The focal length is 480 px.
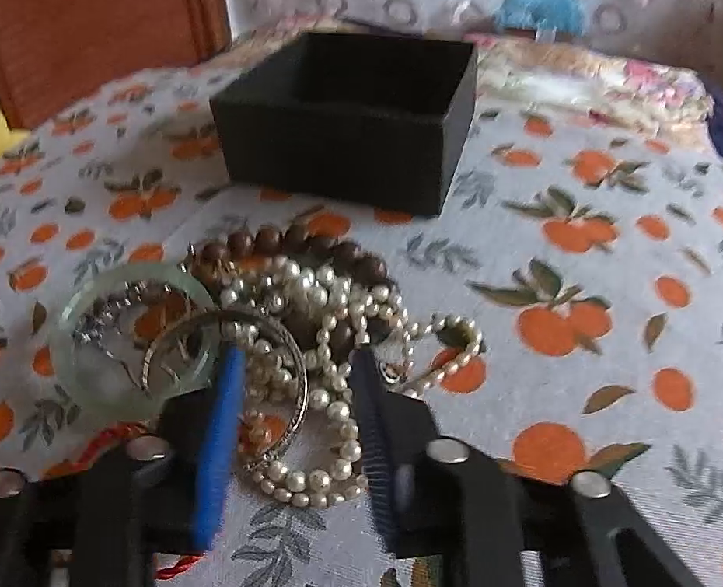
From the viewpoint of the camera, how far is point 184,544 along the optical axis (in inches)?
2.51

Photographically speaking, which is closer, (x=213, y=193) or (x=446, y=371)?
(x=446, y=371)

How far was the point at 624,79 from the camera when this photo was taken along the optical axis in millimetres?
1061

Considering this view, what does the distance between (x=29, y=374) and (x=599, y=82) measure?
4.310ft

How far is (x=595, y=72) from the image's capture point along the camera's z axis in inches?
42.70

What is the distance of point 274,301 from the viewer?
183mm

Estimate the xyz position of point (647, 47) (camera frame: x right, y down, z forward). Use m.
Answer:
(1.244, -0.963, 1.547)

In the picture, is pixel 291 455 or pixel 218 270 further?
pixel 218 270

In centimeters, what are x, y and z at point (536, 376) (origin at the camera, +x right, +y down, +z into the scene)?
(6.8, 3.3, 17.5)

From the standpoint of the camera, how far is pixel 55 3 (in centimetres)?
71.8

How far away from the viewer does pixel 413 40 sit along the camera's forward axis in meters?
0.29

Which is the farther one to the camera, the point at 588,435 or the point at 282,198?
the point at 282,198

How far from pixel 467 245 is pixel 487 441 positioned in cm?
10.0

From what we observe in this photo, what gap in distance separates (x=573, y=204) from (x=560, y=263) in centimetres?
5.1

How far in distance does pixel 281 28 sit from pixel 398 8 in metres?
0.81

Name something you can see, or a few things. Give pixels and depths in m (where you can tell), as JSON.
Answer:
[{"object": "pearl strands", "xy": [322, 338]}, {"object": "black box", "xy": [345, 121], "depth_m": 0.215}]

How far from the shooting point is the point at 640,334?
0.18 metres

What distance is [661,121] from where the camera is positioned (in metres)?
0.92
